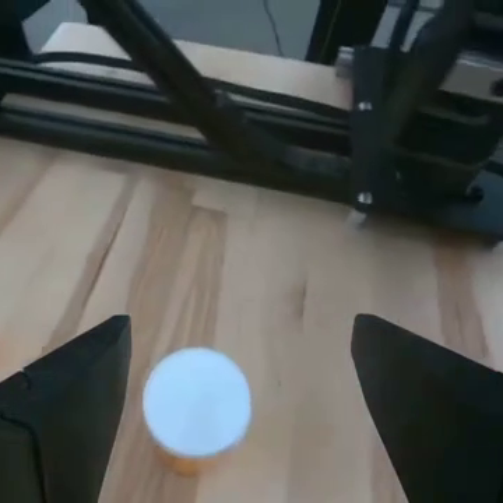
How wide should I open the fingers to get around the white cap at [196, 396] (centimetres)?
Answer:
around 4.4 cm
